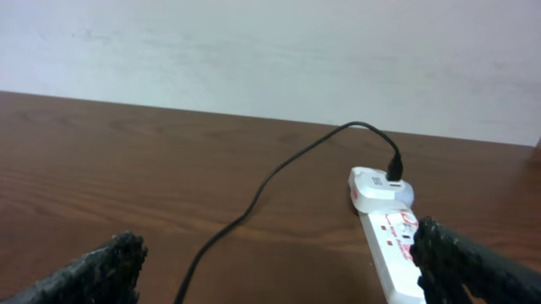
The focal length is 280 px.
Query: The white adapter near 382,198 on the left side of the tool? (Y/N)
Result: N
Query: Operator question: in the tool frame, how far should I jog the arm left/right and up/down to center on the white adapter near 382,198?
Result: right 13.3 cm, down 11.3 cm
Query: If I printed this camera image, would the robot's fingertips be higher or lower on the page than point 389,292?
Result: higher
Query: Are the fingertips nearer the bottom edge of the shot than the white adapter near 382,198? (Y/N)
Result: Y
